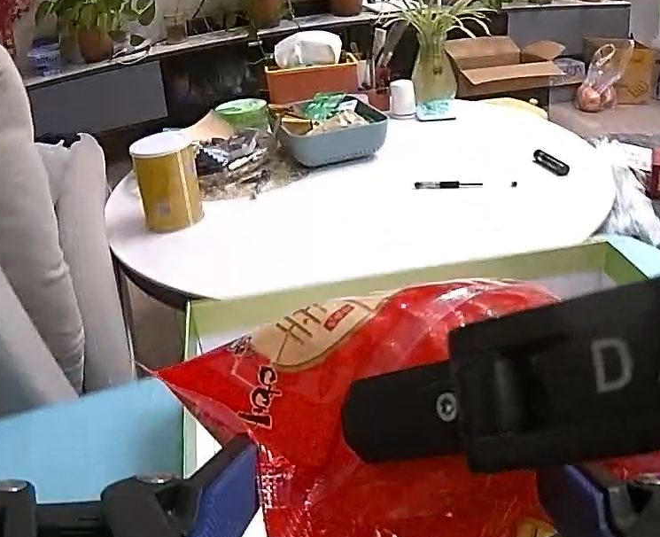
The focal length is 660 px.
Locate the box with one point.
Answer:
(399, 285)

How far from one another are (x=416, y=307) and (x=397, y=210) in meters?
0.706

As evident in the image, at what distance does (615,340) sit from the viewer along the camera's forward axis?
0.070 metres

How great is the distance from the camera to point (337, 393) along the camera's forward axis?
0.142 m

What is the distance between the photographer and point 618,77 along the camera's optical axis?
2.428 m

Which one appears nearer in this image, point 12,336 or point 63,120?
point 12,336

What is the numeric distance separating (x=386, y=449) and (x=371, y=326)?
1.25 inches

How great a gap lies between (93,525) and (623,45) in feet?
9.011

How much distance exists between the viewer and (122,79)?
6.905 feet

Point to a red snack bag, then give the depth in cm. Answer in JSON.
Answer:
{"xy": [390, 480], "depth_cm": 13.0}

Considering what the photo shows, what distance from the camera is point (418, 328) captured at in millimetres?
144

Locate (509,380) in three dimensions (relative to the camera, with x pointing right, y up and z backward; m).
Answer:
(0.022, -0.014, -0.080)

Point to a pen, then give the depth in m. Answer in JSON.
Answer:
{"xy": [465, 184], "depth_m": 0.899}

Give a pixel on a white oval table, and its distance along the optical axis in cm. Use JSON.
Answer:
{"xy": [363, 223], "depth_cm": 82.1}

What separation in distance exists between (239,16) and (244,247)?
67.32 inches

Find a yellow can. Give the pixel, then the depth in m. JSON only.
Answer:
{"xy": [168, 183], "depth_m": 0.836}

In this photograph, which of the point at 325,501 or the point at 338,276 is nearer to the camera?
the point at 325,501

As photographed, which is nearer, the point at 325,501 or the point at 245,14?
the point at 325,501

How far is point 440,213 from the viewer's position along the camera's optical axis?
829mm

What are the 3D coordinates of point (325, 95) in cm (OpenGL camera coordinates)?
(-1.1, 29.4, -110.3)

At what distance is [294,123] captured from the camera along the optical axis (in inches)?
40.48

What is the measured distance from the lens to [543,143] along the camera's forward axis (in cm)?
103.5
